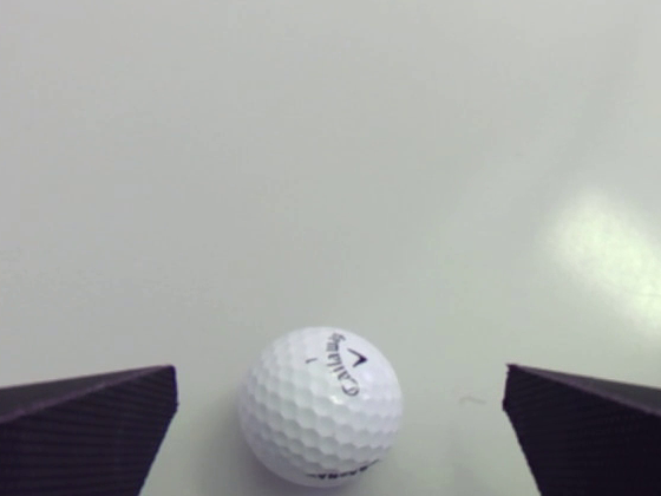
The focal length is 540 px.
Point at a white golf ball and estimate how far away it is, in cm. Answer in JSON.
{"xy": [319, 406], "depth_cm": 12.1}
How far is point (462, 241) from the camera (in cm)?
18.3
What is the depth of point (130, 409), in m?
0.088
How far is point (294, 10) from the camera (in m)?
0.244
